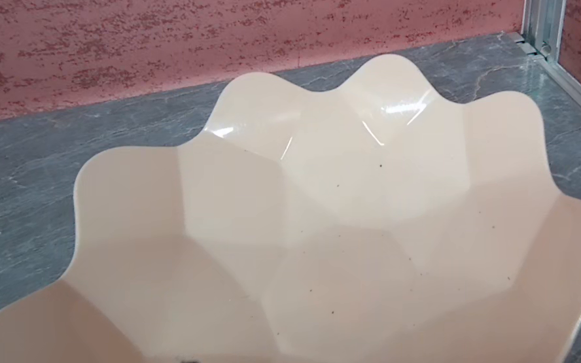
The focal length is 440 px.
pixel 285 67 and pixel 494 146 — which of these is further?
pixel 285 67

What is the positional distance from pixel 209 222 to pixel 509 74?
0.900 feet

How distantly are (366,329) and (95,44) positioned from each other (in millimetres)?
372

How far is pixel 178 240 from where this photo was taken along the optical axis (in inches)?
10.89

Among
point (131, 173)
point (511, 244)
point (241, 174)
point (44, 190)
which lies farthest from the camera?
point (44, 190)

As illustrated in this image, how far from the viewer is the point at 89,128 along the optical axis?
43.8 centimetres

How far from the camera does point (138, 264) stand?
0.257m

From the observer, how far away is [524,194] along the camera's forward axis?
8.24 inches

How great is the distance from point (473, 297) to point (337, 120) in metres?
0.143

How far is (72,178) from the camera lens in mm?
388

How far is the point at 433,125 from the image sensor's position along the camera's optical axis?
0.272m

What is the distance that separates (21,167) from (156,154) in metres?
0.180

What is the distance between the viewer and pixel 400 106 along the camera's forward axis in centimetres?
28.6

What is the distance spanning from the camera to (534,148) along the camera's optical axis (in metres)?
0.211

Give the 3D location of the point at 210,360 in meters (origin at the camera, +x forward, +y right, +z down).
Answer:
(0.241, -0.034, 0.079)

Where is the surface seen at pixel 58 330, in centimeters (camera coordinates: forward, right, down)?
(21.5, -8.7, 5.4)

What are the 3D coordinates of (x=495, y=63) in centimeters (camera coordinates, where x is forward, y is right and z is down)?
(38.0, 19.2, -10.5)

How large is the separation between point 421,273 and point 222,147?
144mm

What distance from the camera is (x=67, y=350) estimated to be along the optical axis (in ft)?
0.694

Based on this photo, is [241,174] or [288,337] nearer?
[288,337]

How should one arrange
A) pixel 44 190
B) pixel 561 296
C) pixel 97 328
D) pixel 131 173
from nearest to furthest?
pixel 561 296 < pixel 97 328 < pixel 131 173 < pixel 44 190

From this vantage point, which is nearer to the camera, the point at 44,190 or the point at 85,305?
the point at 85,305

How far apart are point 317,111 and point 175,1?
215 millimetres
